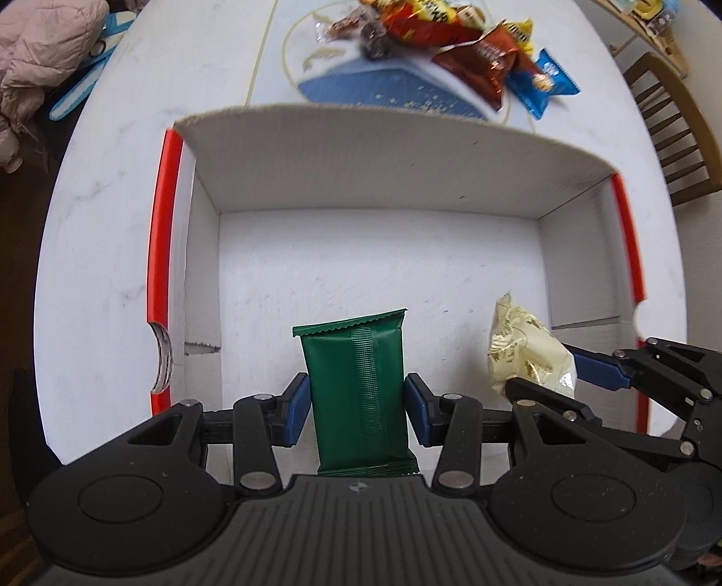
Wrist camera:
Operator: The green snack pack at pixel x=356, y=383 is how far from the camera? [centimetres] Round it.
Robot: 15
Operator: The white cardboard box at pixel x=361, y=176 is how far from the camera? [centimetres] Round it.
Robot: 20
Operator: The point at x=125, y=176 is how far from the camera? [centimetres] Round it.
Robot: 22
Operator: The point at x=595, y=329 is how far from the camera? [centimetres] Round it.
Robot: 21
